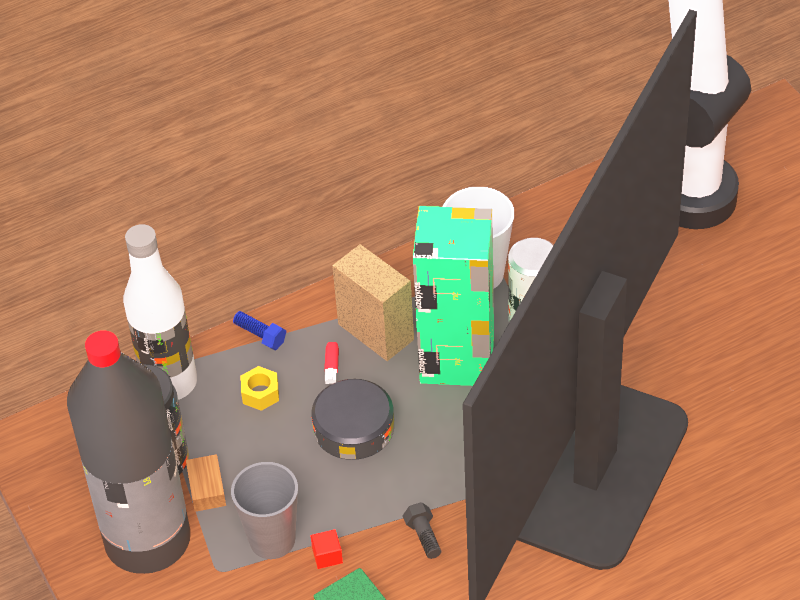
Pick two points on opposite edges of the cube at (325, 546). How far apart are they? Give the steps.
Real span: about 3.4 cm
Opposite edges: (322, 532), (330, 565)
Span in the image = sqrt((330 - 322)^2 + (565 - 532)^2) = 34 px
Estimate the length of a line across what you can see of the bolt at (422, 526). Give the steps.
Real span: about 5.9 cm
Opposite edges: (412, 505), (437, 556)
Span in the image = sqrt((437 - 412)^2 + (556 - 505)^2) = 57 px
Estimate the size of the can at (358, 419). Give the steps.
Real span: about 8.3 cm
Opposite edges: (312, 419), (393, 419)
Span in the image = 393 - 312 = 81 px
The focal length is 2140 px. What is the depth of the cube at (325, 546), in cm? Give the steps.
Distance = focal length * real span / span in the image = 2140 * 3.4 / 34 = 214.0 cm
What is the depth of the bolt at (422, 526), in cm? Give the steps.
Distance = focal length * real span / span in the image = 2140 * 5.9 / 57 = 221.5 cm
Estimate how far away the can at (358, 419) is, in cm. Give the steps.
Distance = focal length * real span / span in the image = 2140 * 8.3 / 81 = 219.3 cm
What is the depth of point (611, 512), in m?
2.15
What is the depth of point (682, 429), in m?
2.21
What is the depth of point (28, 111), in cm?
365.3
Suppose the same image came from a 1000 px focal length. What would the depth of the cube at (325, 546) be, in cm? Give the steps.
Distance = focal length * real span / span in the image = 1000 * 3.4 / 34 = 100.0 cm
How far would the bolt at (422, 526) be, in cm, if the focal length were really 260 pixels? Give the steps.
Distance = focal length * real span / span in the image = 260 * 5.9 / 57 = 26.9 cm
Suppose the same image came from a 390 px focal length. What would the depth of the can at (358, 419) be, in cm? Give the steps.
Distance = focal length * real span / span in the image = 390 * 8.3 / 81 = 40.0 cm
